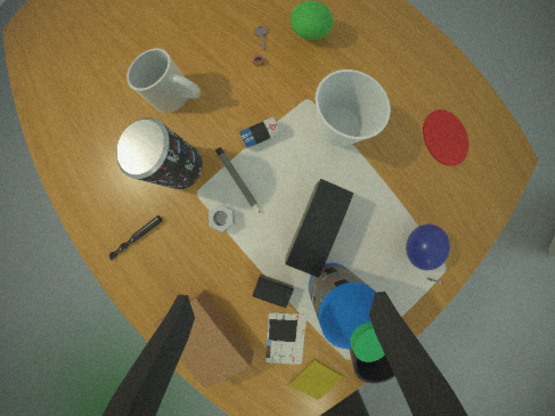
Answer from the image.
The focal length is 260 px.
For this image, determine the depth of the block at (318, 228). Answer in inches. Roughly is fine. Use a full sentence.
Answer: The camera is separated from the block at (318, 228) by 12 inches.
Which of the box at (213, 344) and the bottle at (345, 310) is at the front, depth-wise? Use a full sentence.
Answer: The box at (213, 344) and the bottle at (345, 310) differ in depth, and the closer of them is the bottle.
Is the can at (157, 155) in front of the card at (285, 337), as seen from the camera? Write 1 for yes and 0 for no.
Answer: 1
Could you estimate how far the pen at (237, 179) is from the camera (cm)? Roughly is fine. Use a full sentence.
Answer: The estimated depth of the pen at (237, 179) from the camera is 34 centimeters.
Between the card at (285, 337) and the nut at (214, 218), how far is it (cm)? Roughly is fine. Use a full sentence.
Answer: Taking depth into account, the nut at (214, 218) and the card at (285, 337) are 20 centimeters apart.
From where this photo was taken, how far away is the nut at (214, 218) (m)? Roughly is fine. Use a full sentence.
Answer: The nut at (214, 218) appears at a camera distance of 0.34 meters.
